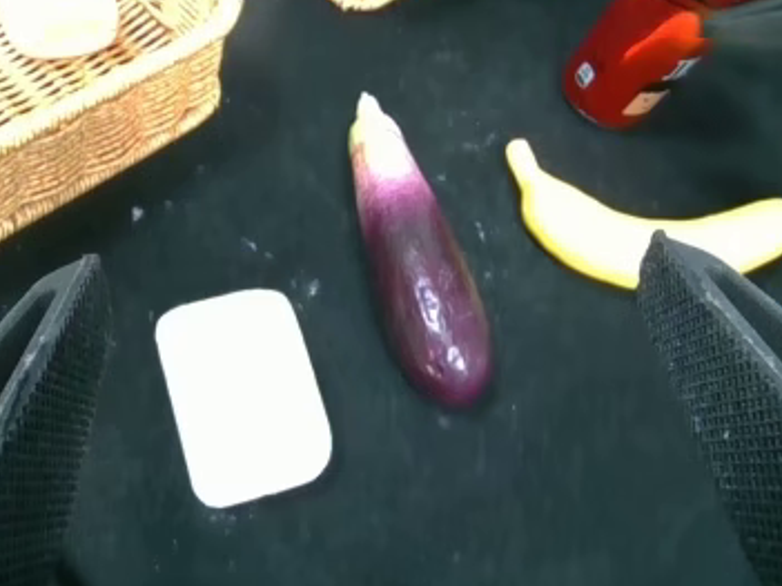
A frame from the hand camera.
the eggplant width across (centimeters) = 4.0
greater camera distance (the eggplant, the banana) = banana
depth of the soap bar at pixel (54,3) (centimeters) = 33.4
